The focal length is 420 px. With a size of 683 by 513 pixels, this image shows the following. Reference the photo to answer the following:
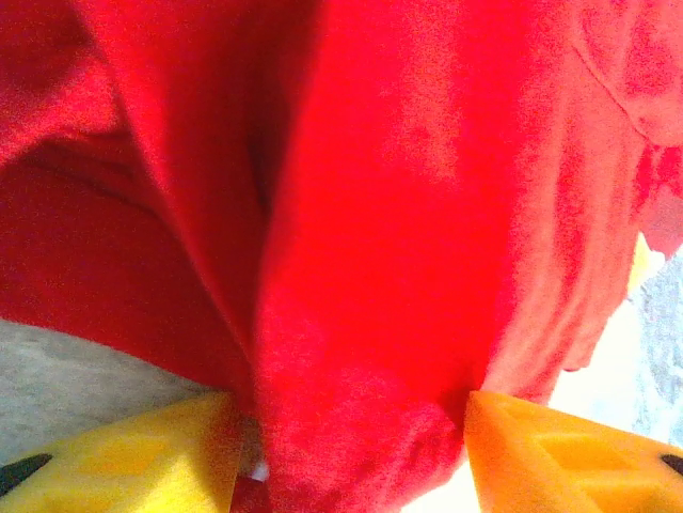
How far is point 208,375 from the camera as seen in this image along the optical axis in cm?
8.9

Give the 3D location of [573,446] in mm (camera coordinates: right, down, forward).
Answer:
(38, 32, 70)

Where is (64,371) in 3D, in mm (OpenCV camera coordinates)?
(-51, 21, 75)

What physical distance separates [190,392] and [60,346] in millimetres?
28

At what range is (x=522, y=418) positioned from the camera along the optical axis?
0.249 ft

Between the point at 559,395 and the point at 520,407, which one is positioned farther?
the point at 559,395

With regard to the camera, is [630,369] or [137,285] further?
[630,369]

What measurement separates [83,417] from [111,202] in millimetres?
41

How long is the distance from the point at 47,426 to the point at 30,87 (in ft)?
0.190

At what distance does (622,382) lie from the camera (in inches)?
12.15

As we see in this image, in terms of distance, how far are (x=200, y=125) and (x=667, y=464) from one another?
0.091m

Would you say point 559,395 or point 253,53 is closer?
point 253,53

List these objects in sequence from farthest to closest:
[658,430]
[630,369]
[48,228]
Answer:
1. [658,430]
2. [630,369]
3. [48,228]

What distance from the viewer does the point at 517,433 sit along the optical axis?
7.0 cm

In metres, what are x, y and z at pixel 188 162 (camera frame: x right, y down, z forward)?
(-0.028, -0.017, 0.073)

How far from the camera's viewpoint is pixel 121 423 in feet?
0.242

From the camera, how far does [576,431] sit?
0.070 meters

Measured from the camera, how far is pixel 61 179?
69 mm

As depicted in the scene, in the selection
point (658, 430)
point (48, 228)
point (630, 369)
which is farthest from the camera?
point (658, 430)

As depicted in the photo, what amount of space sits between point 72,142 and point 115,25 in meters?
0.020

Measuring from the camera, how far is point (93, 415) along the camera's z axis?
0.079m

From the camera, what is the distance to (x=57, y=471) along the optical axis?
0.060m
